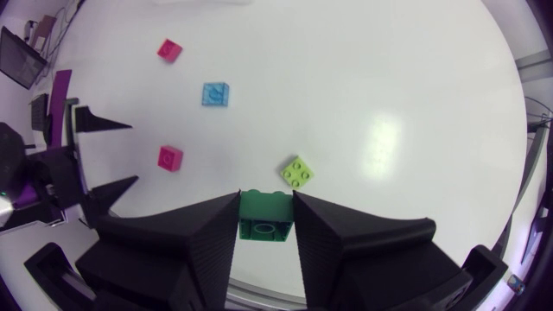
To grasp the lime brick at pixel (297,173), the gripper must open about 3 cm.
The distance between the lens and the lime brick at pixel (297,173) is 24 cm.
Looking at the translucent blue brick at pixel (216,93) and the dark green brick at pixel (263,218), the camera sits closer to the dark green brick.
